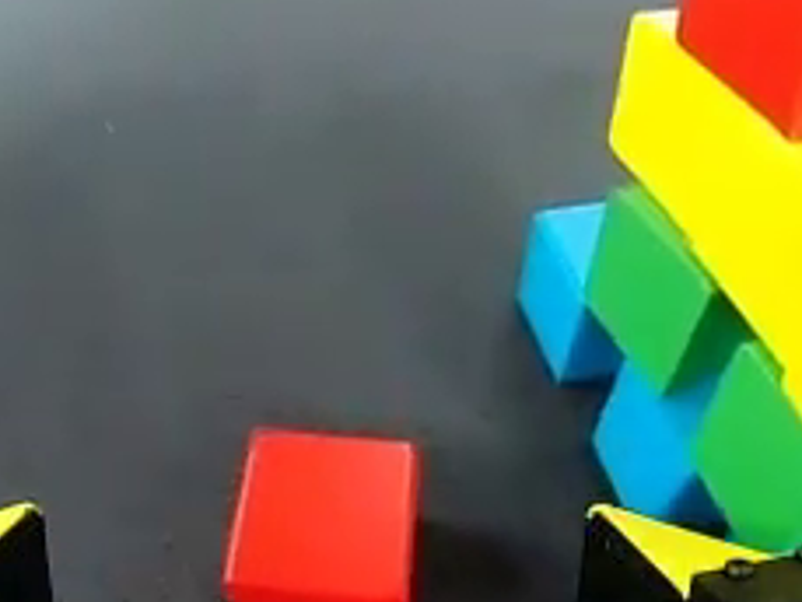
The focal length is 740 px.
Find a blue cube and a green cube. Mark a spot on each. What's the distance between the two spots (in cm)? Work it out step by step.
Blue cube: at (565, 232), depth ≈ 16.1 cm
Green cube: at (765, 474), depth ≈ 9.7 cm
Offset in the image plane ≈ 4.2 cm
Depth offset = 16.1 − 9.7 = 6.4 cm
Distance = √(offset in the image plane² + depth offset²) = √(4.2² + 6.4²) = 7.7 cm
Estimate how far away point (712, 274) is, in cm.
10.6
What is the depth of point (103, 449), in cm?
15.8
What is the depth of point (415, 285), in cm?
19.3
